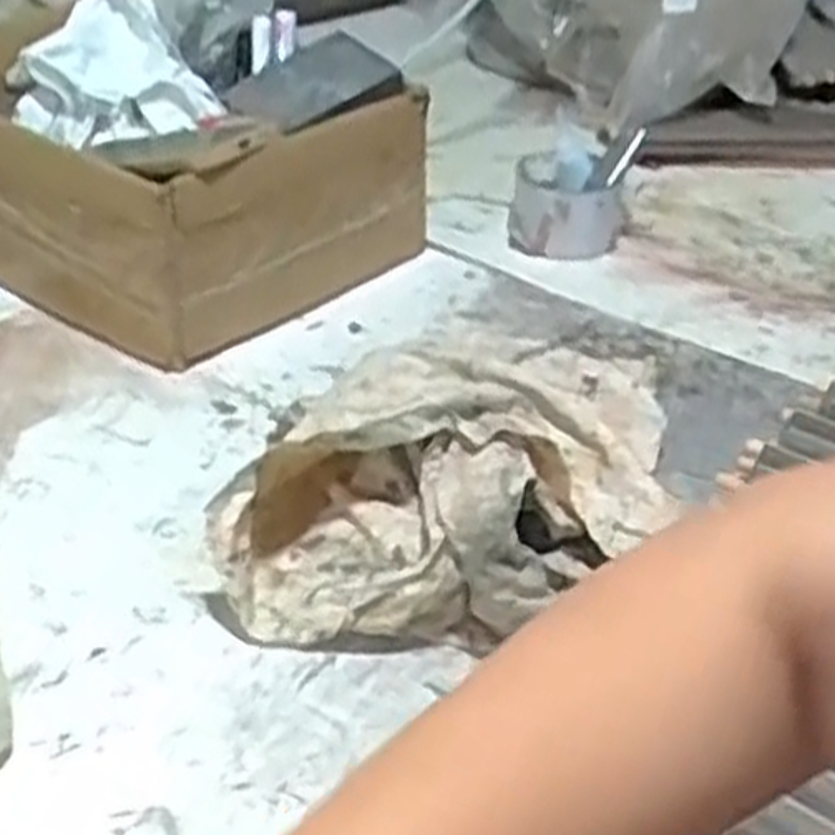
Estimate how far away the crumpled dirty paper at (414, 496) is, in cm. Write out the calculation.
Edges: (209, 505), (678, 505)
True span ≈ 25.3 cm
Span in the image = 678 - 209 = 469 px
Focal length ≈ 1270 px
Depth = focal length * true span / span in the image = 1270 * 25.3 / 469 = 68.5 cm
